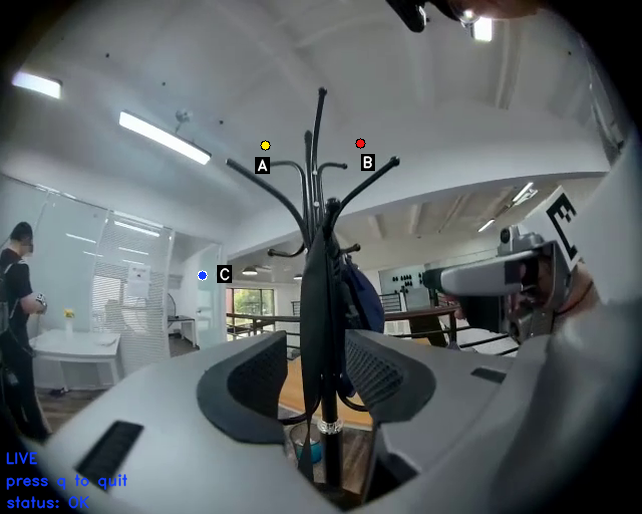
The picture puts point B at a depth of 180 centimetres.
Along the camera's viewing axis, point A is 205 centimetres out.
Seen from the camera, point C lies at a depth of 263 centimetres.
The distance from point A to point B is 149 centimetres.
